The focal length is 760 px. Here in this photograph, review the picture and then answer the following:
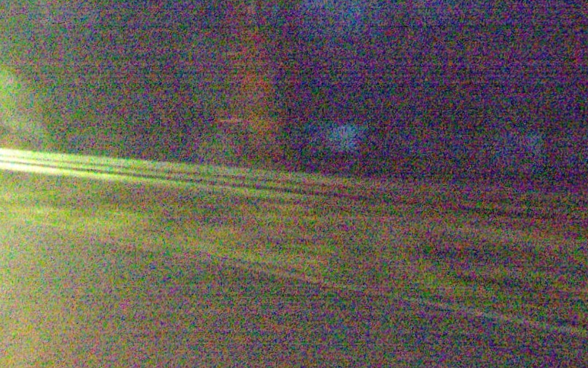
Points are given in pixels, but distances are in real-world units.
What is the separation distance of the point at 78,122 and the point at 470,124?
27.0 m

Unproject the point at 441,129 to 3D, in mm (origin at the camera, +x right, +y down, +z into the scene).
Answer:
(10314, -3838, 53967)

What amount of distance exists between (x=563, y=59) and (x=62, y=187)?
120 feet

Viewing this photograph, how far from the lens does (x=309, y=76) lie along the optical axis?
58.3 metres

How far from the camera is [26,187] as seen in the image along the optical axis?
11.9 m

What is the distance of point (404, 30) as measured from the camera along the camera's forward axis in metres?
42.5

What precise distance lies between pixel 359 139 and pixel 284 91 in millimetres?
14913

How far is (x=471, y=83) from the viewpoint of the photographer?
176 ft

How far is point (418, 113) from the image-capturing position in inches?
1672

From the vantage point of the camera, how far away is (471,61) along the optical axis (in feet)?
176

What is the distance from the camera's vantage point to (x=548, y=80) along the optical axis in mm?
51157

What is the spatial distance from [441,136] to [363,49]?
11.1m

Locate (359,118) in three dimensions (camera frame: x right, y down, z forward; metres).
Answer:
(4.42, -4.43, 52.30)

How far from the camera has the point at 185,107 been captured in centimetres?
5442

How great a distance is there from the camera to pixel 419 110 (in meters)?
42.6

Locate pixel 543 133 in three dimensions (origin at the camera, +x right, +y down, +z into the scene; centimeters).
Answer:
(1652, -339, 5150)

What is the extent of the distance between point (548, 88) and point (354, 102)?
12869 millimetres
